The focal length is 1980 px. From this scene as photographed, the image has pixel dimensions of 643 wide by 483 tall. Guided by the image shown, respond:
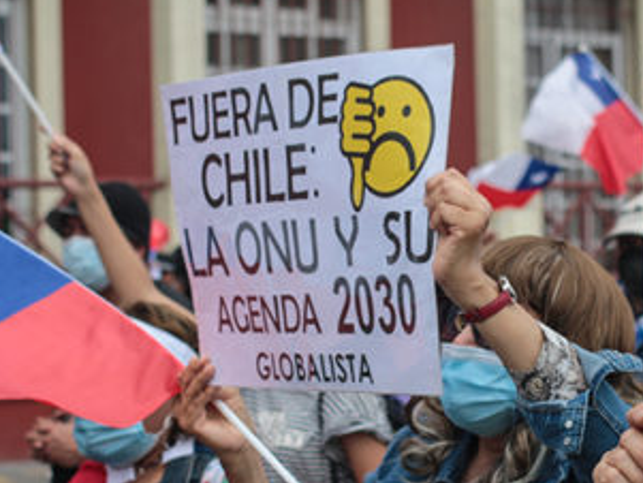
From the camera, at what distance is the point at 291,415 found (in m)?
4.97

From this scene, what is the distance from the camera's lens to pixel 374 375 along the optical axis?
11.4ft

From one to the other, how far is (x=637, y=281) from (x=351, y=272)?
309cm

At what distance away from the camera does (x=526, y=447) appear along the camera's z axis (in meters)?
3.27

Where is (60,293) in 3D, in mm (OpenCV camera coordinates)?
(-549, 111, 4227)

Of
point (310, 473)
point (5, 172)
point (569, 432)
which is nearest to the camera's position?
point (569, 432)

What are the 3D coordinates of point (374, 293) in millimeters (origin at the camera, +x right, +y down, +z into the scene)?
(94, 92, 3480)

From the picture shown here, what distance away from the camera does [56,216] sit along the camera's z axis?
6391mm

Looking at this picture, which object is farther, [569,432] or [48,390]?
[48,390]

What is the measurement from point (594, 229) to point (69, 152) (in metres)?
14.6

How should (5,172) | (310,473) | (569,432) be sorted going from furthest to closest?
(5,172) > (310,473) > (569,432)

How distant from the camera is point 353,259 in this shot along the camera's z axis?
3528 mm

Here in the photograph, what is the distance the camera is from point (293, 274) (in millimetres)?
3695

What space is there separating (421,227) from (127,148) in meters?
13.3

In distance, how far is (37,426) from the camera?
500 cm

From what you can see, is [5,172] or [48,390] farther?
[5,172]

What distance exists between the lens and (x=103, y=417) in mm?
3913

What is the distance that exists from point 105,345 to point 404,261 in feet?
3.09

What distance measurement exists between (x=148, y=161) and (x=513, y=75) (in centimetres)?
350

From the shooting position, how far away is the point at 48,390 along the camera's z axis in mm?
4019

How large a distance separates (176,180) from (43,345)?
1.48 ft

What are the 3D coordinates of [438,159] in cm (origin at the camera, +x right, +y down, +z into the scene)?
(20, -14, 332)
